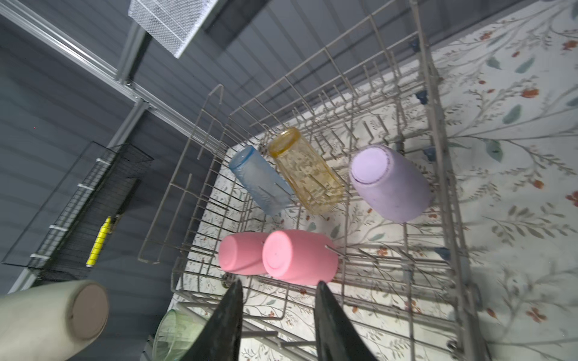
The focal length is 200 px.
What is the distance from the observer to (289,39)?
1.671 feet

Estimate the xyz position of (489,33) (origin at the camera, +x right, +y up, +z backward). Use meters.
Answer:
(0.370, 0.235, -0.355)

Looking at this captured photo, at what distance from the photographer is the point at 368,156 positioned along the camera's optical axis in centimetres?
24.0

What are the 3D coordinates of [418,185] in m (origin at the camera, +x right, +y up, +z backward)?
(0.170, -0.010, -0.247)

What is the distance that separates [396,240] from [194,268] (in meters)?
0.65

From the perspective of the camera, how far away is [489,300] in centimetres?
22.6

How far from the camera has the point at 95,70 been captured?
0.69 m

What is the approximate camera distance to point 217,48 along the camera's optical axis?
573 mm

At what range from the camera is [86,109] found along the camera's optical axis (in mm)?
677

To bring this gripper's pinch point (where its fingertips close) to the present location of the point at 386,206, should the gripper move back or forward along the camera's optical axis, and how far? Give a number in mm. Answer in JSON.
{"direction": "forward", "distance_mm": 145}

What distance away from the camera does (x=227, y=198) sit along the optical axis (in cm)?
76.1

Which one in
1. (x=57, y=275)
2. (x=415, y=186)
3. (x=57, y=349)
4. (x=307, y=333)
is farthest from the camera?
(x=57, y=275)

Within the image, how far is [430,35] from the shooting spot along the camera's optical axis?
0.43 m

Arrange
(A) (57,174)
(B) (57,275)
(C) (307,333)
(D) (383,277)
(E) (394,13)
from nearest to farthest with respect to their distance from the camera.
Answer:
(D) (383,277) → (C) (307,333) → (E) (394,13) → (B) (57,275) → (A) (57,174)

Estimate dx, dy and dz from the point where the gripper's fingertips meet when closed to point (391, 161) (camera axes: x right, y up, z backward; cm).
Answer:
(12.2, 6.7, -12.5)

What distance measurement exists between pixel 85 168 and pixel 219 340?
0.85m

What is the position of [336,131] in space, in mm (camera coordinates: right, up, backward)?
(144, 109, -518)

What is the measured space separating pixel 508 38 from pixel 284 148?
16.01 inches

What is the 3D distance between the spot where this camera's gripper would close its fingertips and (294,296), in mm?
343

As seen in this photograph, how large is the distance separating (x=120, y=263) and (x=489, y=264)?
3.027ft

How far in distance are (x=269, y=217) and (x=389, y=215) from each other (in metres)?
0.34

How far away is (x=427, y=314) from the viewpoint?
255 mm

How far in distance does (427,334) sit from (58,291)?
39.3 cm

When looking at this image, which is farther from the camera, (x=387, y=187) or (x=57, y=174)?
(x=57, y=174)

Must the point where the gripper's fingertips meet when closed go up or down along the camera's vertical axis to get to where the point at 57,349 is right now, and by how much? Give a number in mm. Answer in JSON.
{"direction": "down", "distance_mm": 83}

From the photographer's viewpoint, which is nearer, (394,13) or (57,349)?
(57,349)

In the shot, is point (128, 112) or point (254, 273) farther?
point (128, 112)
